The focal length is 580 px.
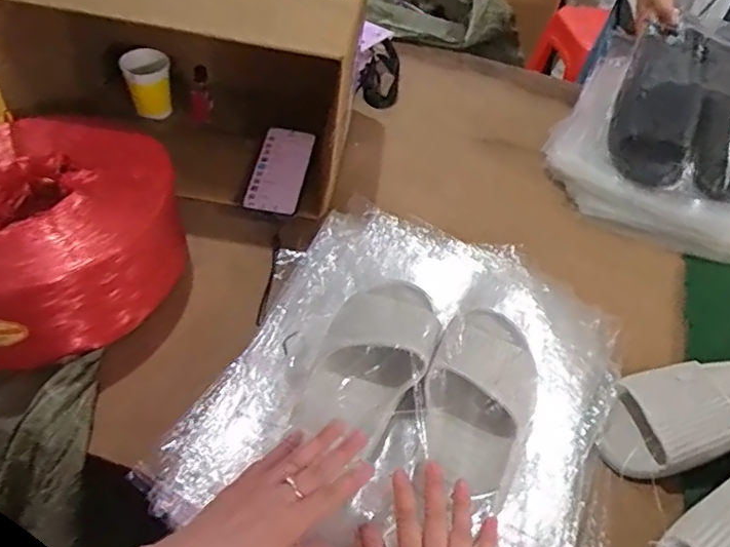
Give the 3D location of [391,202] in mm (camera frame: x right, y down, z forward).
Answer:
(40, -104, 852)

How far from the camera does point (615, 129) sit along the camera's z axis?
0.921 metres

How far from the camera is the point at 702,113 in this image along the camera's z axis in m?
0.883

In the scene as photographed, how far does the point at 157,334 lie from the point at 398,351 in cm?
27.6

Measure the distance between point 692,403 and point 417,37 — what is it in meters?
0.867

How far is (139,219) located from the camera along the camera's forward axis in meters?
0.584

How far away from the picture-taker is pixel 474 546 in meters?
0.503

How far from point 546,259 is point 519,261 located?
65mm

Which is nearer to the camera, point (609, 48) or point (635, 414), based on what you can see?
point (635, 414)

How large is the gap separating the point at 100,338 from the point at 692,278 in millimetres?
767

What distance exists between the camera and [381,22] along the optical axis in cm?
116.2

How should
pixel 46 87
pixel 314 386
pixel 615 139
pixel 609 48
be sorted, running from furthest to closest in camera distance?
pixel 609 48 > pixel 615 139 > pixel 46 87 > pixel 314 386

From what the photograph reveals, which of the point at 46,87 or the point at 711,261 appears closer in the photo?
the point at 46,87

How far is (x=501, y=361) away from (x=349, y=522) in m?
0.221

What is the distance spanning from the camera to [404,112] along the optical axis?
99.3cm

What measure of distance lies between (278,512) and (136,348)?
281 mm

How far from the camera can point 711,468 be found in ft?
1.964

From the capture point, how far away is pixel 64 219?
575 millimetres

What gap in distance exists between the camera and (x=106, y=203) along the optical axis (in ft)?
1.973

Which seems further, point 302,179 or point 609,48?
point 609,48

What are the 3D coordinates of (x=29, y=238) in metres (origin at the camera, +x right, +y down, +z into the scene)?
(-0.317, -0.033, 0.550)

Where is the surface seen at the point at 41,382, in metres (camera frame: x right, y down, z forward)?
(-0.324, 0.109, 0.584)

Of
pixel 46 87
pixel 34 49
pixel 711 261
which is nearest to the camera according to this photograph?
pixel 34 49
